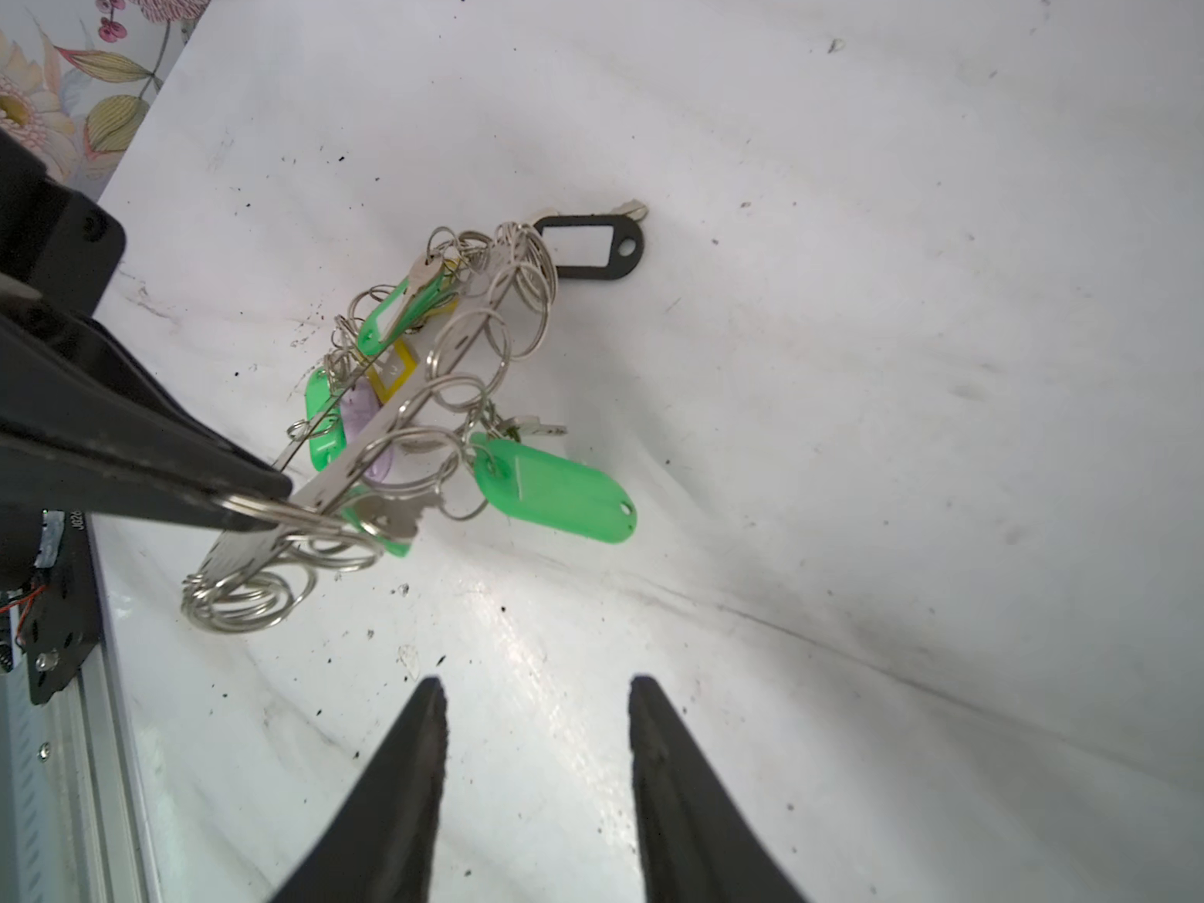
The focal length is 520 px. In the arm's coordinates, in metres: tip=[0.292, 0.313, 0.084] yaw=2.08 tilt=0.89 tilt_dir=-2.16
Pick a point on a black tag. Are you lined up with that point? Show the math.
Black tag: pixel (592, 249)
Going straight down, the gripper lands at: (643, 661)
Error right in the image ≈ -0.010 m
Error up in the image ≈ 0.133 m
Image right, in the arm's axes = (cos(yaw), sin(yaw)) = (cos(2.08), sin(2.08)) = (-0.487, 0.873)
Image up, in the arm's axes = (-sin(yaw), cos(yaw)) = (-0.873, -0.487)
Move = error right × image right + error up × image up = -0.010 × (-0.487, 0.873) + 0.133 × (-0.873, -0.487) = (-0.111, -0.074) m
Target = tip + move = (0.292, 0.313) + (-0.111, -0.074) = (0.181, 0.239) m
Length of the move = √((-0.111)² + (-0.074)²) = 0.133 m
Lined up (within 0.02 m)? 0.133 ≥ 0.02, so no
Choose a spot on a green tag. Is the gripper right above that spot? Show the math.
Green tag: pixel (556, 495)
Going straight down, the gripper lands at: (643, 661)
Error right in the image ≈ -0.005 m
Error up in the image ≈ 0.041 m
Image right, in the arm's axes = (cos(yaw), sin(yaw)) = (cos(2.08), sin(2.08)) = (-0.487, 0.873)
Image up, in the arm's axes = (-sin(yaw), cos(yaw)) = (-0.873, -0.487)
Move = error right × image right + error up × image up = -0.005 × (-0.487, 0.873) + 0.041 × (-0.873, -0.487) = (-0.033, -0.024) m
Target = tip + move = (0.292, 0.313) + (-0.033, -0.024) = (0.259, 0.289) m
Length of the move = √((-0.033)² + (-0.024)²) = 0.041 m
Lined up (within 0.02 m)? 0.041 ≥ 0.02, so no
